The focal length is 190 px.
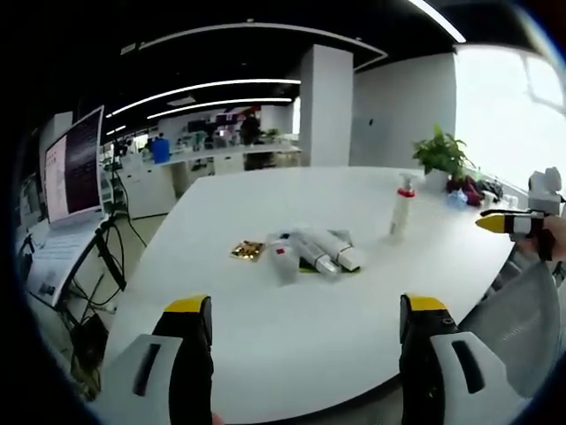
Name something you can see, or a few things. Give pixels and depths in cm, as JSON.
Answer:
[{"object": "bench", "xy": [291, 355], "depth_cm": 19.0}]

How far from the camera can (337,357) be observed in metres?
0.19

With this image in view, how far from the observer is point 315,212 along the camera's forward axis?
578 millimetres

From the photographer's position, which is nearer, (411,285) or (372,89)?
(411,285)

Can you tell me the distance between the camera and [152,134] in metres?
4.12

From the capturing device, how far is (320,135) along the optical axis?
267.2 cm

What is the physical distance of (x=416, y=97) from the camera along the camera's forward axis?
6.231 feet

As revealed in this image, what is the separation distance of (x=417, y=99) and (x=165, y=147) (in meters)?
3.68

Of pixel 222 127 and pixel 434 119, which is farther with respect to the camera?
pixel 222 127

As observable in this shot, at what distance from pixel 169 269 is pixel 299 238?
0.29m

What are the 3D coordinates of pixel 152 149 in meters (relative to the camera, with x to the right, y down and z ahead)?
(-2.142, -0.984, 1.911)

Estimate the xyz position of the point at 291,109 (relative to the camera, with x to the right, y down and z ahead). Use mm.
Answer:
(-319, -3357, 5110)

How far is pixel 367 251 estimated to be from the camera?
397 millimetres

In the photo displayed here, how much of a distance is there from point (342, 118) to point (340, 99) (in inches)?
12.36

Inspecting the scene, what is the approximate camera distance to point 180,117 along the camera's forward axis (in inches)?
168.56

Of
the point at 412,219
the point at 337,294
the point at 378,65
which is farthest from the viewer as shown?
the point at 378,65

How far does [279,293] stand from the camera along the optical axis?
29.0cm

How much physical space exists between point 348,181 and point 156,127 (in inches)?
250.76
